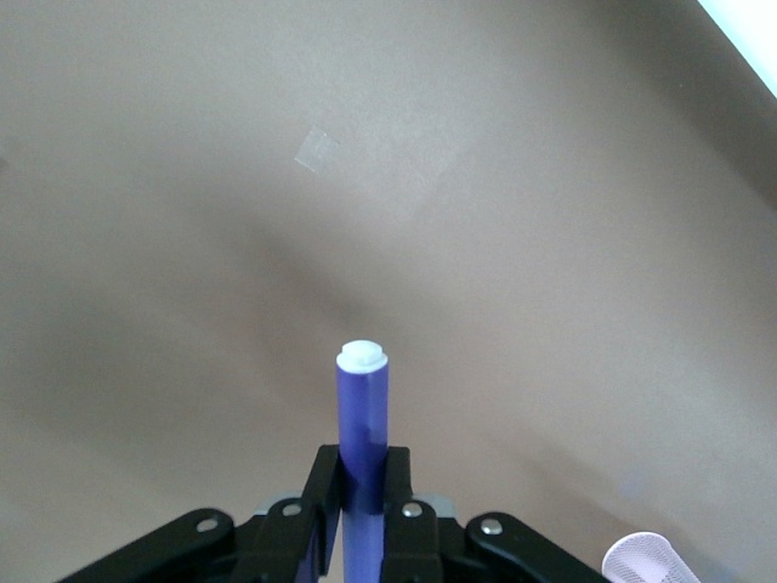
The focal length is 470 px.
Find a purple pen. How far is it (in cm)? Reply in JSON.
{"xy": [362, 363], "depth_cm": 13.6}
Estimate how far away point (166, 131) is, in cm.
35.7
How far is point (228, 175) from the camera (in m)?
0.370
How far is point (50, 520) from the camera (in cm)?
43.7
